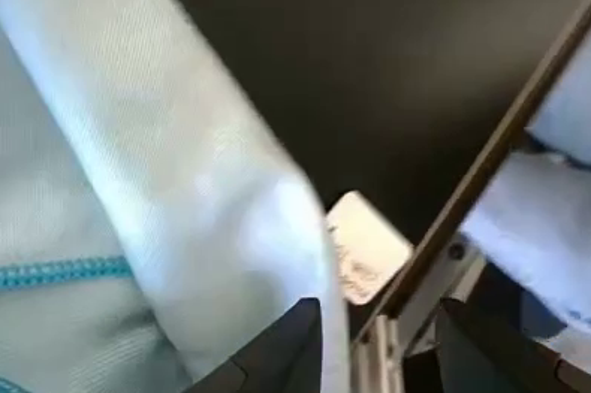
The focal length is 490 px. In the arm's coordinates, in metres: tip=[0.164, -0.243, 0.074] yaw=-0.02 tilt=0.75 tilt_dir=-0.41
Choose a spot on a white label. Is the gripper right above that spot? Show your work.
White label: at (373, 250)
Where the gripper would land: (205, 183)
Error right in the picture ≈ 0.070 m
Error up in the picture ≈ -0.056 m
Picture right, in the arm's axes = (cos(yaw), sin(yaw)) = (cos(-0.02), sin(-0.02)) = (1.000, -0.020)
Picture up, in the arm's axes = (-sin(yaw), cos(yaw)) = (0.020, 1.000)
Move = error right × picture right + error up × picture up = 0.070 × (1.000, -0.020) + (-0.056) × (0.020, 1.000) = (0.069, -0.057) m
Goal = tip + move = (0.164, -0.243) + (0.069, -0.057) = (0.233, -0.300) m
Distance to move = √(0.069² + (-0.057)²) = 0.089 m
Lined up (within 0.02 m)? 0.089 ≥ 0.02, so no
